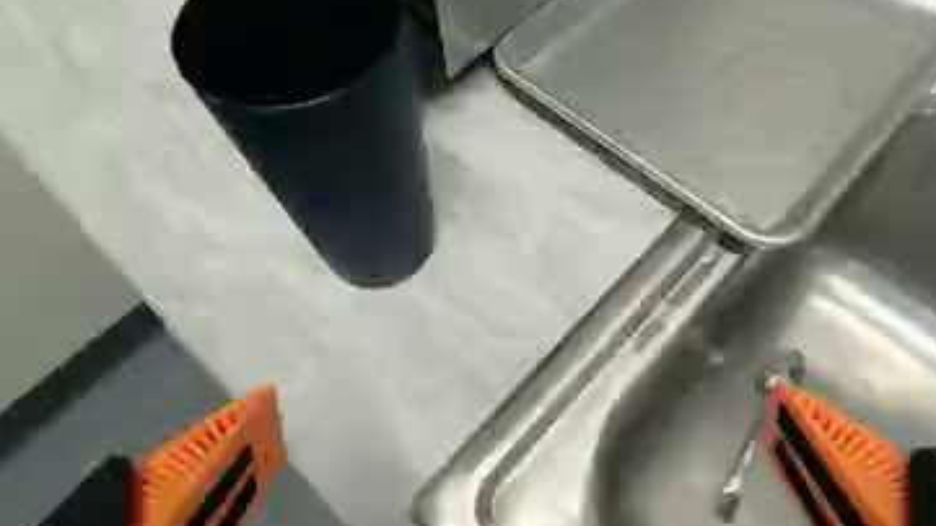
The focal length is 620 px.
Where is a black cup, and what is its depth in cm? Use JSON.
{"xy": [361, 177], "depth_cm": 26.6}
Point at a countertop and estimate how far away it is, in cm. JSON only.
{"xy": [6, 37], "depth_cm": 46.8}
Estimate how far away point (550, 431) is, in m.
0.328
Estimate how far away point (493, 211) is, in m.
0.390
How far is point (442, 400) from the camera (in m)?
0.336
